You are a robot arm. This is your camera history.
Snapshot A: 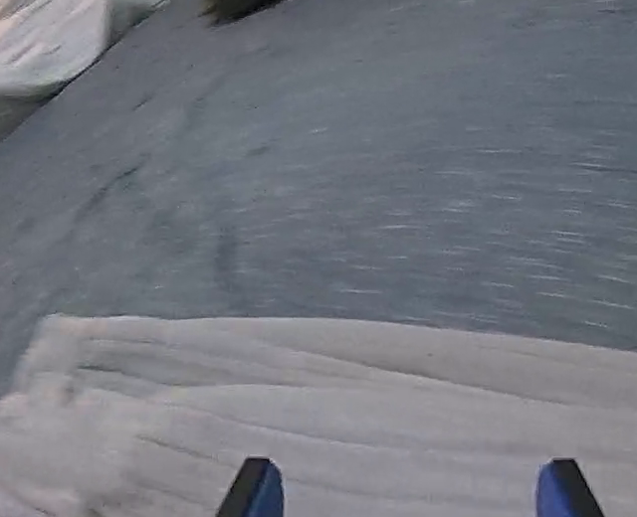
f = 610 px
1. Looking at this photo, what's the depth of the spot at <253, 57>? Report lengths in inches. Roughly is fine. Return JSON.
{"value_in": 27}
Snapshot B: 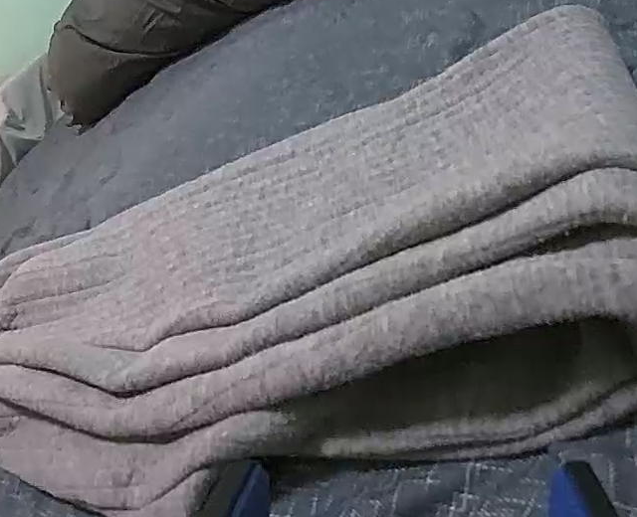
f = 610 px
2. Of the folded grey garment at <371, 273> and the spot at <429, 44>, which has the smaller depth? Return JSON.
{"value": "folded grey garment at <371, 273>"}
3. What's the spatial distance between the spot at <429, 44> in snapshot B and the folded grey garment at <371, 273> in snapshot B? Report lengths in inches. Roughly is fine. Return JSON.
{"value_in": 13}
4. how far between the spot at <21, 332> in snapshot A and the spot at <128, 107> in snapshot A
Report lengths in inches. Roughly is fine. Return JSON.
{"value_in": 15}
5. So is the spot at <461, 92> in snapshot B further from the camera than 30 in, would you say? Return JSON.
{"value": false}
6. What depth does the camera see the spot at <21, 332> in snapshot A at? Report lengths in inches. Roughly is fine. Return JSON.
{"value_in": 18}
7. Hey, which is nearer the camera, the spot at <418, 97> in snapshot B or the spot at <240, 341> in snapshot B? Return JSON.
{"value": "spot at <240, 341> in snapshot B"}
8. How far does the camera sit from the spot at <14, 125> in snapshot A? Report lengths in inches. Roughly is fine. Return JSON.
{"value_in": 36}
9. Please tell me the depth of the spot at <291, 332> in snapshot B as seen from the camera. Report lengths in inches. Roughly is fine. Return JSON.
{"value_in": 8}
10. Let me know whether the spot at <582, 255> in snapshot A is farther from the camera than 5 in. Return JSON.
{"value": true}
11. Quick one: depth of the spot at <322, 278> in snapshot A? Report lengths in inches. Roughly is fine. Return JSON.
{"value_in": 14}
